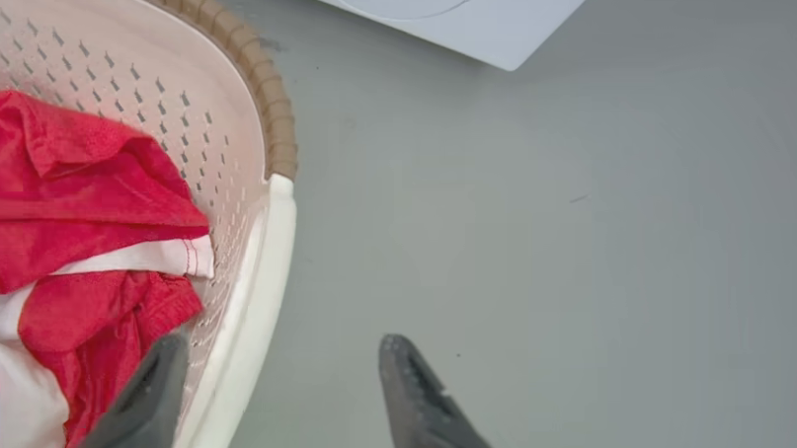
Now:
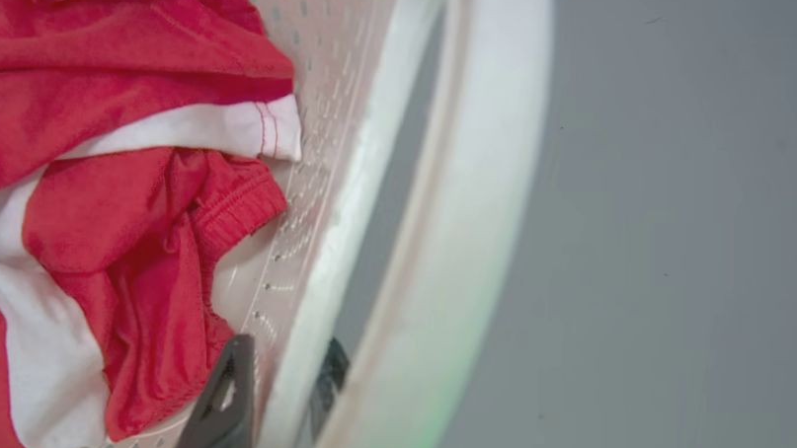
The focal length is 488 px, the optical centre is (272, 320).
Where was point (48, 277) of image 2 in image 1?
[31, 355]
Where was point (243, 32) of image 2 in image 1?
[176, 196]
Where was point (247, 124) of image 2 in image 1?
[177, 254]
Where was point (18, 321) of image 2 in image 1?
[10, 385]
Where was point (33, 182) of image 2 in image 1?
[28, 289]
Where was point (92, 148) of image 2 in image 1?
[71, 269]
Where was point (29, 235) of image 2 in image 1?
[23, 325]
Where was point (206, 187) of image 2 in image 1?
[147, 296]
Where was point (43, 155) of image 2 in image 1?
[39, 273]
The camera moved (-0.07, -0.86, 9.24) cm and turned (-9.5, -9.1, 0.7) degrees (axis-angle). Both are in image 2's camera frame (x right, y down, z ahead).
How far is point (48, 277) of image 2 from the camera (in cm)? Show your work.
Same point in image 1: (31, 355)
Lens distortion: small
Without the rotation = (31, 355) rotated by (9.5, 9.1, -0.7) degrees = (121, 276)
Shift in x = 121 − 48 = 73 px
Pixels from centre = 121 − 272 = -151 px
Depth = (focal length × move right − pixels from centre × move ahead) ÷ shift = (488 × (-0.07) − (-151) × 9.24) ÷ 73 = (-34.16 − (-1395.24)) ÷ 73 = 1361.08 ÷ 73 = 18.6 cm
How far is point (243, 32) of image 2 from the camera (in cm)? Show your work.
Same point in image 1: (176, 196)
Lens distortion: small
Without the rotation = (176, 196) rotated by (9.5, 9.1, -0.7) degrees = (250, 109)
Shift in y = 109 − 32 = 77 px
Pixels from centre = 109 − 320 = -211 px
Depth = (focal length × move down − pixels from centre × move ahead) ÷ shift = (488 × (-0.86) − (-211) × 9.24) ÷ 77 = (-419.68 − (-1949.64)) ÷ 77 = 1529.96 ÷ 77 = 19.9 cm
